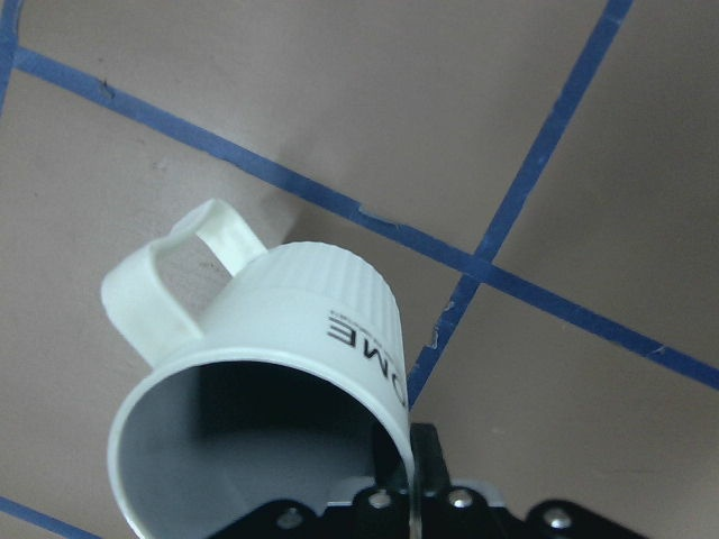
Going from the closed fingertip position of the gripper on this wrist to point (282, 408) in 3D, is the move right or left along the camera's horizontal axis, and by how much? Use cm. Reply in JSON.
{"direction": "left", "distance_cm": 4.5}

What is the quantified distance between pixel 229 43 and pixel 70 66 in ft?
0.263

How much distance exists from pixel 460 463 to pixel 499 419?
35 mm

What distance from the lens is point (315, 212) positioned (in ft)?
0.873

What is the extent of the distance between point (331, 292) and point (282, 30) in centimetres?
14.8

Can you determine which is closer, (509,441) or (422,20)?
(422,20)

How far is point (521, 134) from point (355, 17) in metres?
0.097

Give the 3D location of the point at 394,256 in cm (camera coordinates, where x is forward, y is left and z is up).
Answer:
(27.0, -1.6, 0.6)

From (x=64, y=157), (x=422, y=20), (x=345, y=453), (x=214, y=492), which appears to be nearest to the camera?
(x=214, y=492)

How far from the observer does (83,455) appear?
0.304 meters

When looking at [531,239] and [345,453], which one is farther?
[531,239]

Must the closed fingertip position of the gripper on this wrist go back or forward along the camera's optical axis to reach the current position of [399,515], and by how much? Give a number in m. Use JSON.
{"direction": "back", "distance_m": 0.052}

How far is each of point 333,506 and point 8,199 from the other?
0.823 ft

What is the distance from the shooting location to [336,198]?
0.864 feet

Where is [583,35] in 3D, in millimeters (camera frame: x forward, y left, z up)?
(243, -103, 109)

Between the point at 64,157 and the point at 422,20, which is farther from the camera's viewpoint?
the point at 64,157

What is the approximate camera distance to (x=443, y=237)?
10.52 inches

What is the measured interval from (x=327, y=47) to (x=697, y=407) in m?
0.272

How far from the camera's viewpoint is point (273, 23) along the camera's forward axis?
0.246m

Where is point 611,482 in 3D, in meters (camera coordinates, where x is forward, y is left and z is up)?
(0.296, -0.141, -0.122)

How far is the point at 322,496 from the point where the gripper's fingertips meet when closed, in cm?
4.3

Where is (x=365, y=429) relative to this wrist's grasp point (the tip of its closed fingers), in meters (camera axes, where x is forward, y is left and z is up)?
(0.042, 0.011, -0.004)

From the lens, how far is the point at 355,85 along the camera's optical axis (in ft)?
0.825

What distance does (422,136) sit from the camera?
0.256 m

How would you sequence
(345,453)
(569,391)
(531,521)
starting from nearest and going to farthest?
(531,521) < (345,453) < (569,391)

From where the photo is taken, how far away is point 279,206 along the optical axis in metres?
0.266

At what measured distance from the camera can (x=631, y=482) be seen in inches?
11.63
